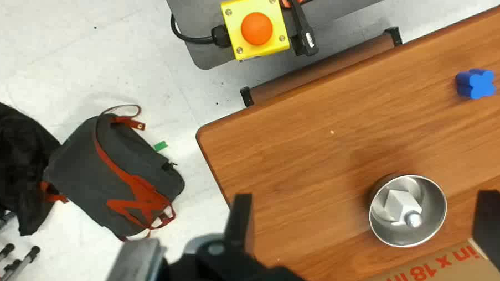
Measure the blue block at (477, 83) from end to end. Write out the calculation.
Actual size ≈ 4.8 cm
Opposite edges: (457, 85), (492, 82)
Size in the image = √((492 − 457)² + (85 − 82)²) = 35 px
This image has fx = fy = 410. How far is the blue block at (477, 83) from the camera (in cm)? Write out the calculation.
Depth = focal length × actual size / size in the image = 410 × 4.8 / 35 = 56.2 cm
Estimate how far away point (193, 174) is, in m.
1.385
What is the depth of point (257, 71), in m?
1.296
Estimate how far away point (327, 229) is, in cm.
65.6
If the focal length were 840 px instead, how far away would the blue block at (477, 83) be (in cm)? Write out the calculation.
Depth = focal length × actual size / size in the image = 840 × 4.8 / 35 = 115.2 cm
